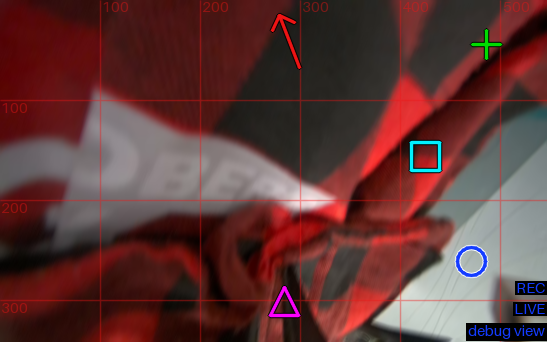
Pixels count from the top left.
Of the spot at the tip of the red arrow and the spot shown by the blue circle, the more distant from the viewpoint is the spot shown by the blue circle.
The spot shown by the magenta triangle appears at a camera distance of 7 cm.
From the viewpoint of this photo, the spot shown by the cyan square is 9 cm away.
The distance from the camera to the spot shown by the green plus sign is 7 cm.
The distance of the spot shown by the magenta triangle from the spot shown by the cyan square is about 8 cm.
